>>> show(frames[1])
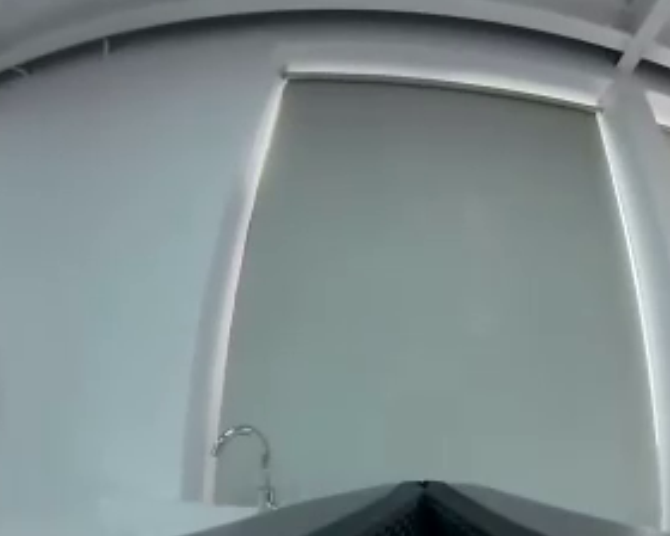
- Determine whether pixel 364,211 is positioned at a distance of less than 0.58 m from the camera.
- No
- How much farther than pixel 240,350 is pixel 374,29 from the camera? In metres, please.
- About 0.36 m
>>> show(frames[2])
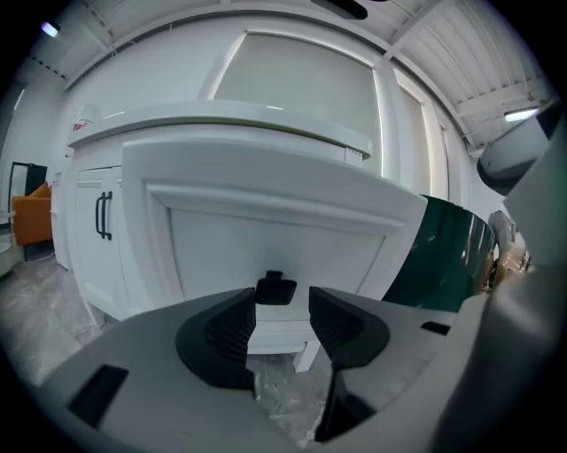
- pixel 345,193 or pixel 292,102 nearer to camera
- Pixel 345,193
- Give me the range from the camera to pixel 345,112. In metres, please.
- About 0.88 m
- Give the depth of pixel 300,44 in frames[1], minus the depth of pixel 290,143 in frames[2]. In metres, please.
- 1.27 m
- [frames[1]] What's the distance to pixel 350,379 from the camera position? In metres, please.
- About 1.09 m
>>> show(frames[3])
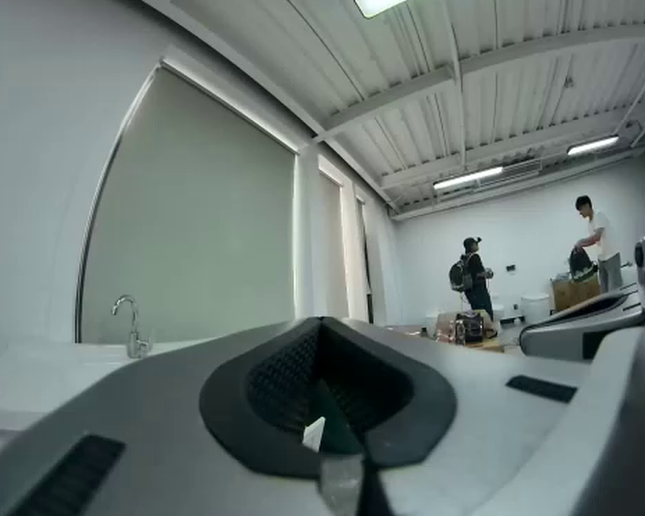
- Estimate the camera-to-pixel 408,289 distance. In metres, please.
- About 4.13 m
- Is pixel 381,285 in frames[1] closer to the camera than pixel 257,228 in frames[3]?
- Yes
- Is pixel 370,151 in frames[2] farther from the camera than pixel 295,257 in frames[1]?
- No
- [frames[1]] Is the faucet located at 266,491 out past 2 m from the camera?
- No
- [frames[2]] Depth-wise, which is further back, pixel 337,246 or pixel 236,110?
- Pixel 236,110
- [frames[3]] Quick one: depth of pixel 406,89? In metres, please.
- About 1.51 m
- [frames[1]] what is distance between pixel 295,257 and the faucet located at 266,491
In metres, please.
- About 0.75 m
